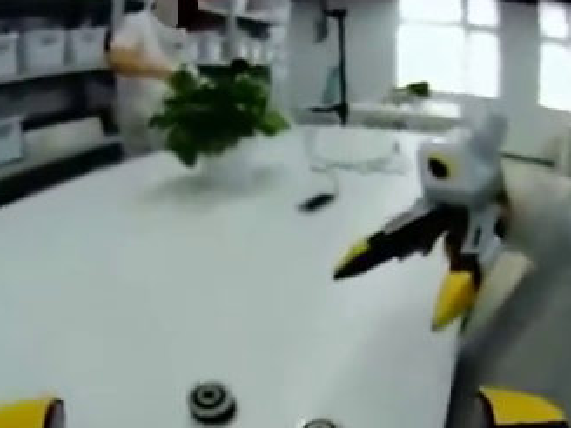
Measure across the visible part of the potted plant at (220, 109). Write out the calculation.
True size ≈ 30.0 cm
Edge pixels: (173, 152), (259, 75)
Size in the image = √((259 - 173)² + (152 - 75)²) = 115 px
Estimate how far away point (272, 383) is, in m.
0.344
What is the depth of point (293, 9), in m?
4.825
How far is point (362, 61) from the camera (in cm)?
486.7
